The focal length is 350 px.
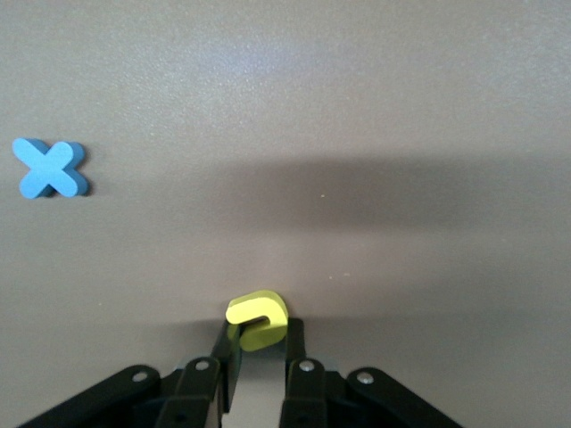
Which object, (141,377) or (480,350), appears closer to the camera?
(141,377)

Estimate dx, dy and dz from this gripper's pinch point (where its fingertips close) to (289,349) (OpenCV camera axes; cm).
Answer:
(1.1, -0.9, -3.3)

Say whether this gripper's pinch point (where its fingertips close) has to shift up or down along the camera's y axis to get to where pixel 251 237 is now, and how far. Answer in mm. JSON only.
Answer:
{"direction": "up", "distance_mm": 50}

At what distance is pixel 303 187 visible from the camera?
0.14 metres

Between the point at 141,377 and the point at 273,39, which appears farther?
the point at 273,39

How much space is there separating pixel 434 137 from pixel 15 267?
0.630ft

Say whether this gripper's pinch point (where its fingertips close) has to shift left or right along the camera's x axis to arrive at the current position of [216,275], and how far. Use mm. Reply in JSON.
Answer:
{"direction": "left", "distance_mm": 21}

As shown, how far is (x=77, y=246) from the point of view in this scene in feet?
0.50

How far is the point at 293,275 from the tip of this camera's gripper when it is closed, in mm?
38

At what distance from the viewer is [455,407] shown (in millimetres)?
162

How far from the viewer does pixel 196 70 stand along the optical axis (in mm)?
135

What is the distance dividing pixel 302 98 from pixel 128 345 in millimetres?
138

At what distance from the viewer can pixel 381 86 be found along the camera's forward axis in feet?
0.44

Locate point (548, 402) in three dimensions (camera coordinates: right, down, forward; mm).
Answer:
(121, 87, 159)

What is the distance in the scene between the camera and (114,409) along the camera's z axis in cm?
9.6

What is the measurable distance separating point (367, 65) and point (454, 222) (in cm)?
7.3

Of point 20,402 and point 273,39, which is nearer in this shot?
point 273,39

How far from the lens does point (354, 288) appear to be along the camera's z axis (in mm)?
151

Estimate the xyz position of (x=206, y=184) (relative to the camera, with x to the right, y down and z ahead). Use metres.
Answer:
(-0.034, -0.013, 0.145)

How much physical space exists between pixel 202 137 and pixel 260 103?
27 millimetres

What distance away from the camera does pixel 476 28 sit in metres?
0.13

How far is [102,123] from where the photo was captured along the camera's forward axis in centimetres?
14.1

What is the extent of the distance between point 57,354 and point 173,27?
15.9 centimetres

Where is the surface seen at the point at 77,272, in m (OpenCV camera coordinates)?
(-0.096, 0.026, 0.156)

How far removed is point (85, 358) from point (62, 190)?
0.272 ft

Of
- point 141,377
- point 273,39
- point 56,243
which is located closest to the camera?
point 141,377

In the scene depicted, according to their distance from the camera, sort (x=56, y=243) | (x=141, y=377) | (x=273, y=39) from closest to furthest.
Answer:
(x=141, y=377) < (x=273, y=39) < (x=56, y=243)
